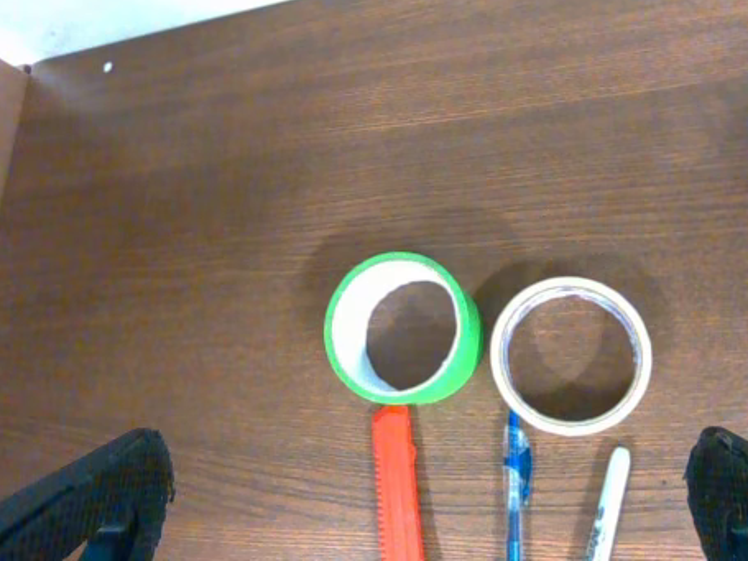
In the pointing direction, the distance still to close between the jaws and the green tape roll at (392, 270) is 23.8 centimetres.
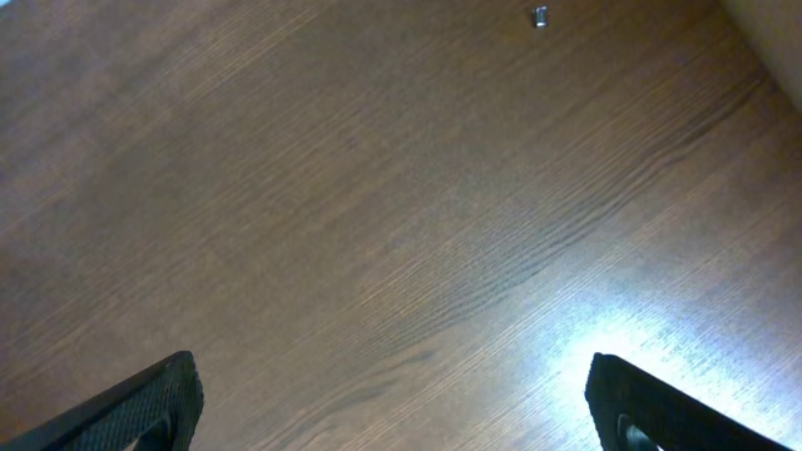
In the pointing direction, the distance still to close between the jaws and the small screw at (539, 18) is 31.0 centimetres.
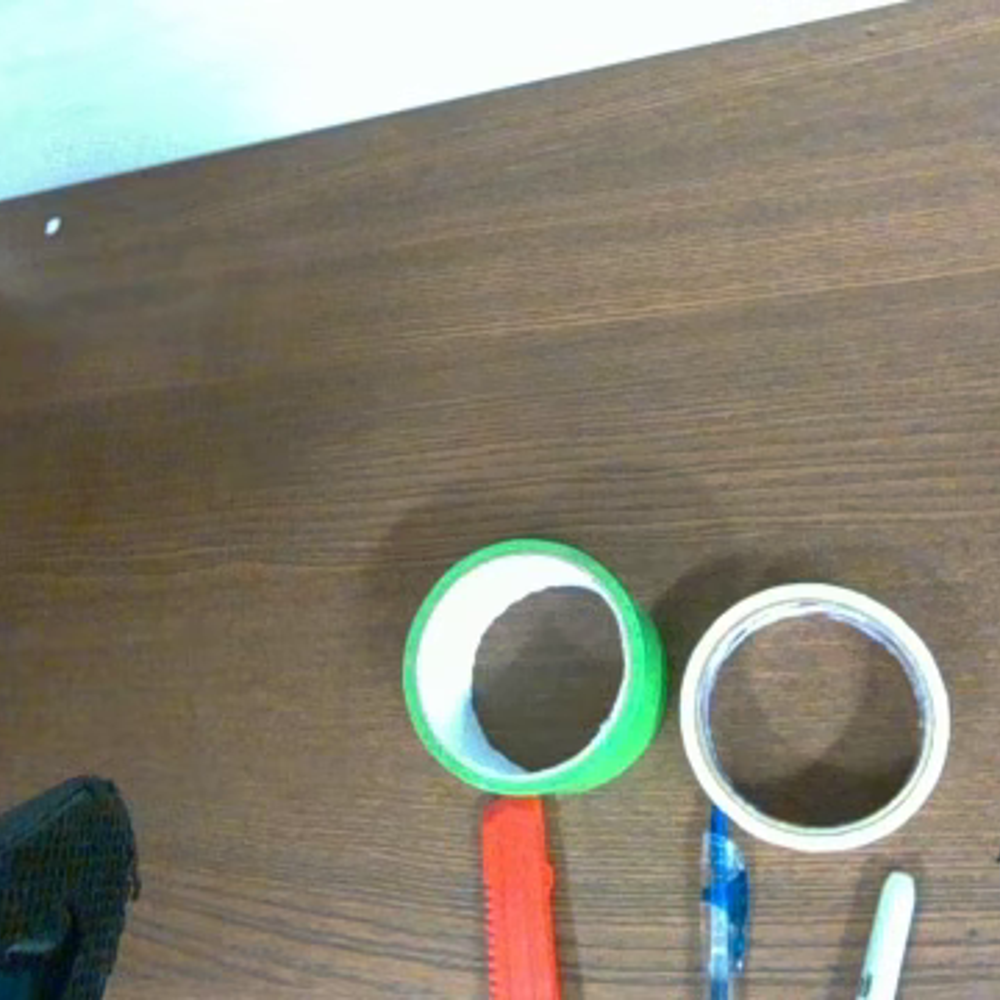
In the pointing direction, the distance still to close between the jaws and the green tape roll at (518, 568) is 23.2 centimetres.
